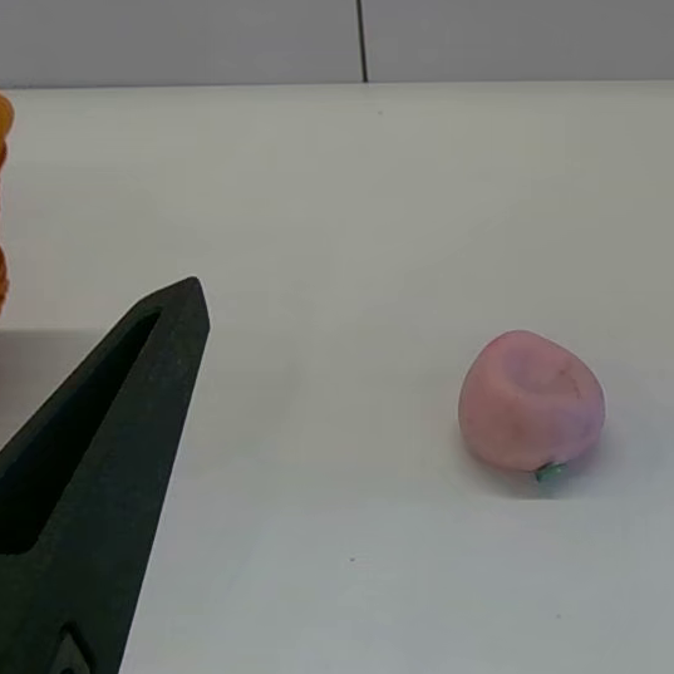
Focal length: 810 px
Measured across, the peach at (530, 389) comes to 2.3 in.
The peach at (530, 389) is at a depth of 12.5 in.
